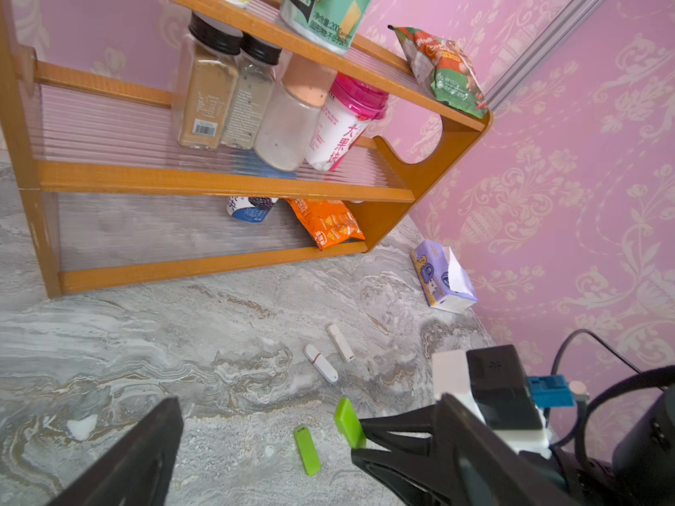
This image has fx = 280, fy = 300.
- The green usb drive at column 305, row 443 — how much sideways and how much up or down to line up? No need to be exact. Spell it out.
- left zero inches and down ten inches
- How far is the small green cover at column 347, row 420 displaced sideways from the gripper fingers? No need to be exact. Spell it out.
- right one inch
- Up or down from the gripper's aim in the wrist cam: how far to the small green cover at column 347, row 420? No need to be exact. Spell it out.
- down five inches
- Are the gripper fingertips closer than 20 inches to the white usb drive at column 316, row 357? (yes/no)
- yes
